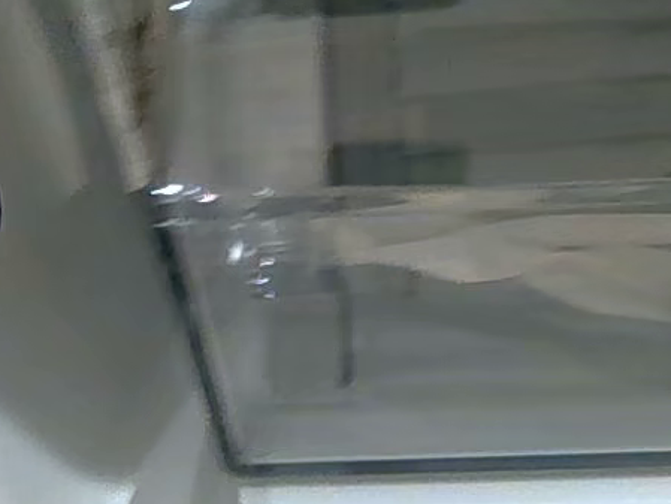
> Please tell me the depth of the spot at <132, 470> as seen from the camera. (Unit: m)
About 0.214 meters.
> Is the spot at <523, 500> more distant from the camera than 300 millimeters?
Nope.
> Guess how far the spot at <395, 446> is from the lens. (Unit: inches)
Roughly 8.8 inches from the viewpoint.
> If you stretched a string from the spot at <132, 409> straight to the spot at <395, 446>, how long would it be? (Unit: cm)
Best guess: 6.1 centimeters.
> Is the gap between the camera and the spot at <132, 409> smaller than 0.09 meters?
Nope.
